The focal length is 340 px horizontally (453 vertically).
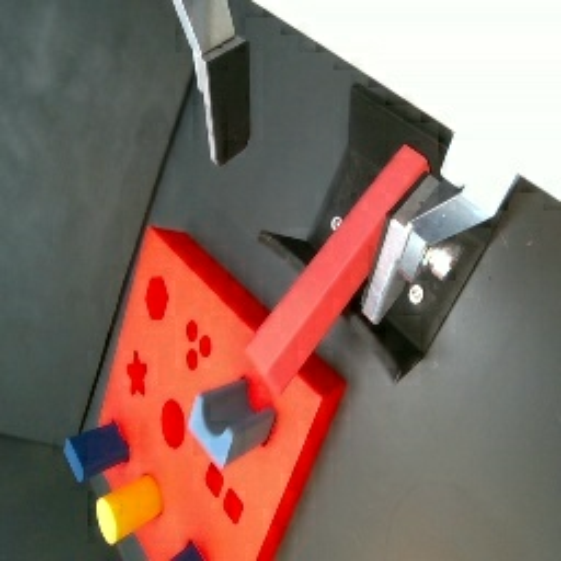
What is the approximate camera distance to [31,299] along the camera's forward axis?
1.457 ft

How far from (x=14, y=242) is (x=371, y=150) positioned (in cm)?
42.6

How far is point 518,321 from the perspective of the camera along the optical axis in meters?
0.224

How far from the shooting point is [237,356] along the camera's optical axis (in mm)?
292

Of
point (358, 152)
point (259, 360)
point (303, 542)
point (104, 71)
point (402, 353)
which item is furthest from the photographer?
point (104, 71)

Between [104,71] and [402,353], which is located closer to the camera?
[402,353]

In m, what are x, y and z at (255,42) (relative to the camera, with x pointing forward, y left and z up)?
(0.348, 0.019, 0.184)

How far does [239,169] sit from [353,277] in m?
0.186

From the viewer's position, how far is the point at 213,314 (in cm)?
30.8

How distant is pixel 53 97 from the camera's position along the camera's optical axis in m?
0.375

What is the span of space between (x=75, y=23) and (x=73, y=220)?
6.50 inches

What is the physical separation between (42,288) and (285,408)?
1.191ft

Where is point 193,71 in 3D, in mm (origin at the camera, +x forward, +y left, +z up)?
(394, 92, 183)

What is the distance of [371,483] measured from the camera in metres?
0.277

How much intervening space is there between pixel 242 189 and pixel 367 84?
0.463ft

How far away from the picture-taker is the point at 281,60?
0.330 m

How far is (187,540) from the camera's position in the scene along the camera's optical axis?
324mm

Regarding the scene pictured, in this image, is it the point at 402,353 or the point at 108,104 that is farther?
the point at 108,104

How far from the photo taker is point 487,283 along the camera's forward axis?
234 mm

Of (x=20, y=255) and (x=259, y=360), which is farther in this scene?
(x=20, y=255)

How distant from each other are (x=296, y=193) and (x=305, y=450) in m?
0.168

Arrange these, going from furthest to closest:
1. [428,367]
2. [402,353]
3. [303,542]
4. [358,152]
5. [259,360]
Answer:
[303,542] → [358,152] → [428,367] → [402,353] → [259,360]

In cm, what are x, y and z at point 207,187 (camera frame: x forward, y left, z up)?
(38.3, 7.4, 8.0)
